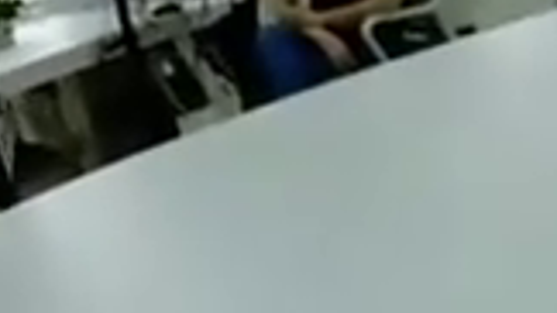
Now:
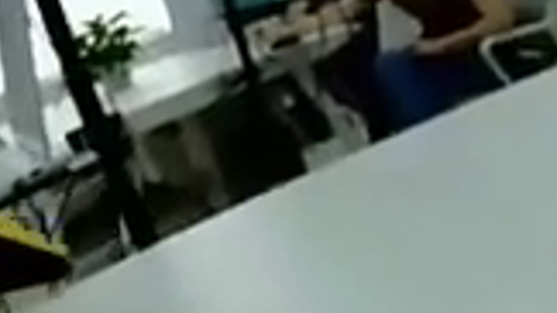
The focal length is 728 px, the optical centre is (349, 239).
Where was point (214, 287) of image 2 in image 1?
[65, 254]
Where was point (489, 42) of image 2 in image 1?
[372, 21]
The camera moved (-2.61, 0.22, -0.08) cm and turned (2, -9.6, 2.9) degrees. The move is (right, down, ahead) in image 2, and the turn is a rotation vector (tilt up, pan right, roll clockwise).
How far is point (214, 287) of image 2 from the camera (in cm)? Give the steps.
Same point in image 1: (65, 254)
Lens distortion: too large to triangulate
Estimated depth ≈ 59.6 cm
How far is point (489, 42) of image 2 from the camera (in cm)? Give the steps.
Same point in image 1: (372, 21)
Lens distortion: too large to triangulate
Estimated depth ≈ 200.7 cm
